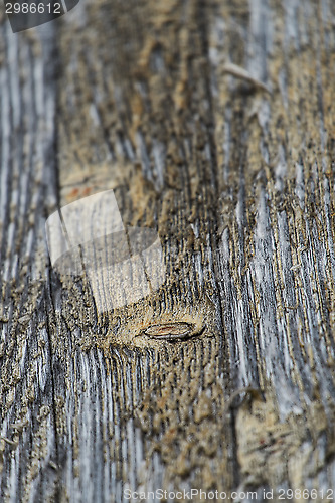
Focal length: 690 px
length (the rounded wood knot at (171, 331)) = 15 millimeters
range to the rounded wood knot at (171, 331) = 180 millimeters
